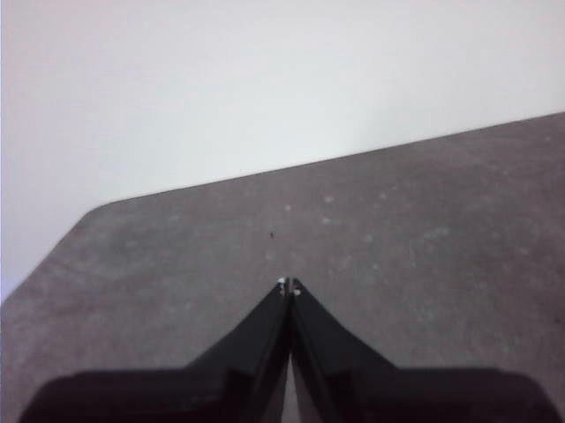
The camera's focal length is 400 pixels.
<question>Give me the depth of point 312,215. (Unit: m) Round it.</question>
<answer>approx. 0.59 m</answer>
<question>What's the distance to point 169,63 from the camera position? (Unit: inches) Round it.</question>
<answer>approx. 27 in</answer>
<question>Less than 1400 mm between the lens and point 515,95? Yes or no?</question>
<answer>yes</answer>
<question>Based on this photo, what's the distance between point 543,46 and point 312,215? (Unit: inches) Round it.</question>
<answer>approx. 22 in</answer>
